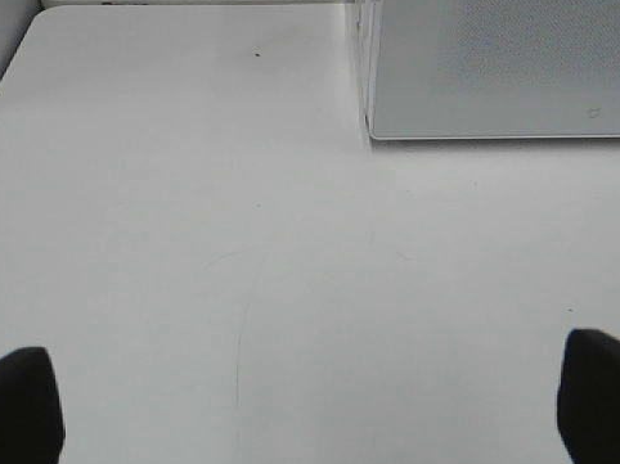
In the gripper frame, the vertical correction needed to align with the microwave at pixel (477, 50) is 4 centimeters up.
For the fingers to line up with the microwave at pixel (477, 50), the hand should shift 13 centimeters to the right.
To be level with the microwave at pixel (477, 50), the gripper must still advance 38 centimeters.
